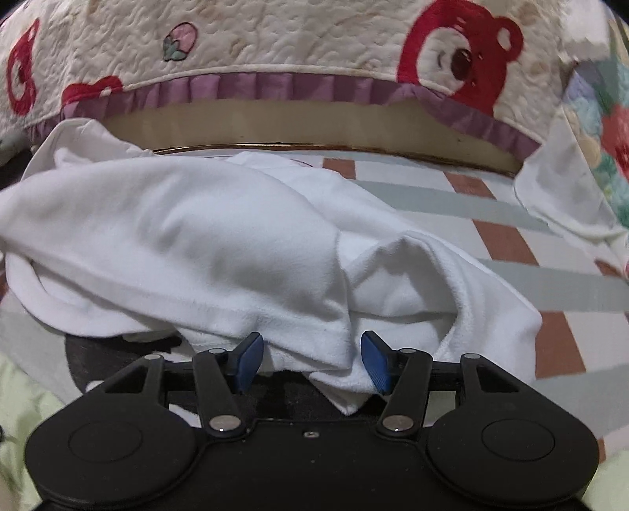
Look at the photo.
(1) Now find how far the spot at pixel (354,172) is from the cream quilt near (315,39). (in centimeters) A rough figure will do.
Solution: About 21 centimeters.
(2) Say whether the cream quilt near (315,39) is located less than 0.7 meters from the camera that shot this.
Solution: Yes.
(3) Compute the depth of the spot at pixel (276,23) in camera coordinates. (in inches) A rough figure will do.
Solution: About 12 inches.
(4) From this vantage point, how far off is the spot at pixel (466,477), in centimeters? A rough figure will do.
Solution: About 4 centimeters.
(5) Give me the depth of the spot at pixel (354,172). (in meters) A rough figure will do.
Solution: About 0.37 meters.
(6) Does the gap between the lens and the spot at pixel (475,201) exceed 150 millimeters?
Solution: Yes.
